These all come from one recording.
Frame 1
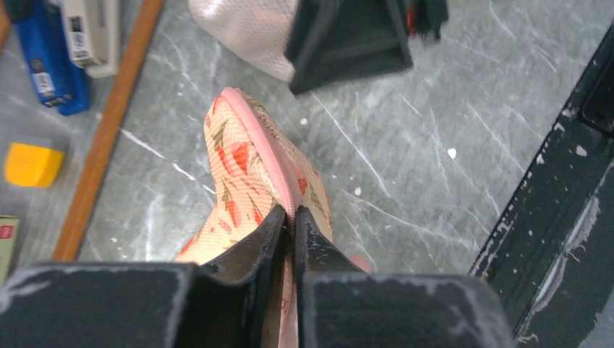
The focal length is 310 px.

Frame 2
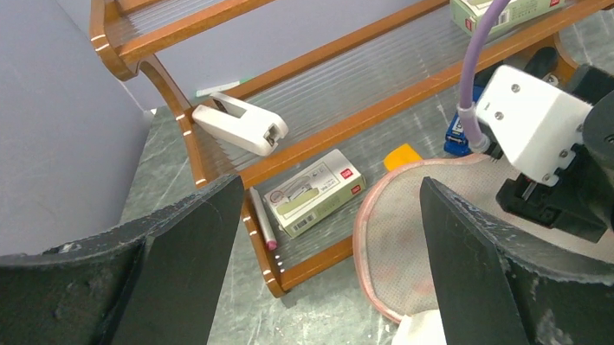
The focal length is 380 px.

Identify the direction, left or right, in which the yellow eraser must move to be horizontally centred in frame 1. Right
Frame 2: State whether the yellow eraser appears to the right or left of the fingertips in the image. Right
